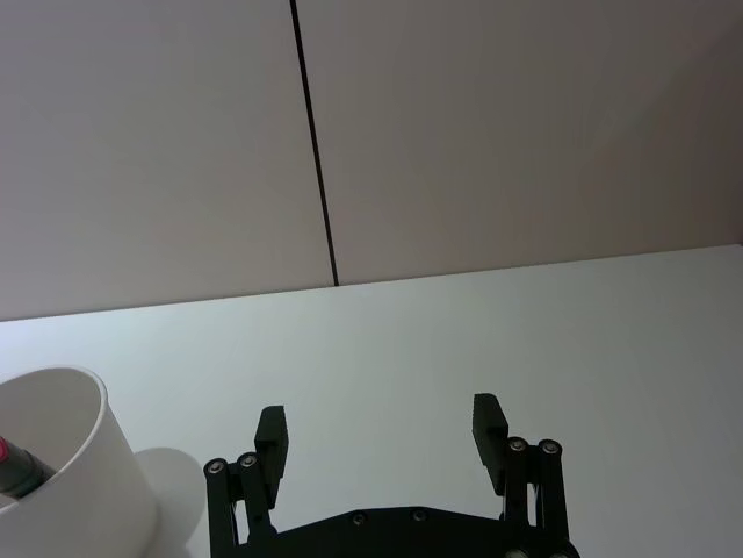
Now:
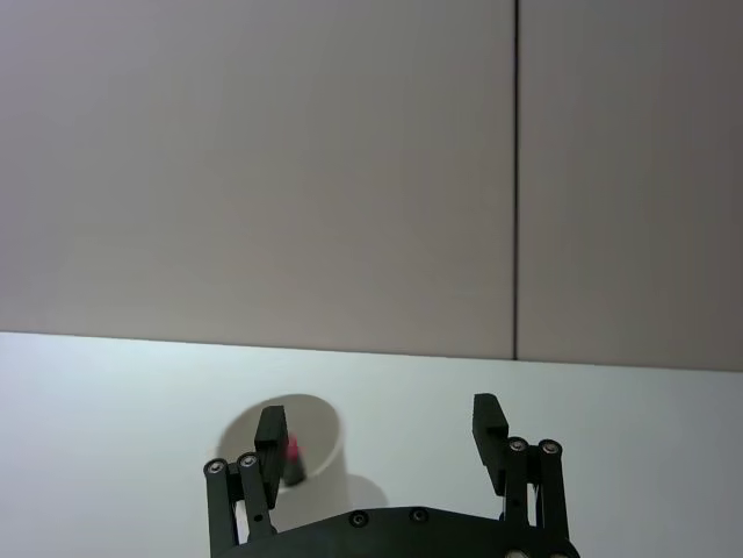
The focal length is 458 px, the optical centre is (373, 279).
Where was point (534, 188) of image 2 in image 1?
[382, 109]
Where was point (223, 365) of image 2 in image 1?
[57, 354]
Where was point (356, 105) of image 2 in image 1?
[160, 17]
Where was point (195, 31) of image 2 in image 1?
out of view
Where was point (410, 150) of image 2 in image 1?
[237, 72]
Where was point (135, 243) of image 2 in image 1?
out of view
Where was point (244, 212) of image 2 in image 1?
[43, 165]
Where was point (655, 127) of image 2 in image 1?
[493, 32]
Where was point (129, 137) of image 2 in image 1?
out of view
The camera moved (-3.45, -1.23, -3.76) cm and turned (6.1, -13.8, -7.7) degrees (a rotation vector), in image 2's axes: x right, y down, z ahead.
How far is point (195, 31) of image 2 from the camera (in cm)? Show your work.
Same point in image 1: out of view, so can't triangulate
Depth ≈ 43.8 cm
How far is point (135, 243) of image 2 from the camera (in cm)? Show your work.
Same point in image 1: out of view, so can't triangulate
Depth ≈ 58.1 cm
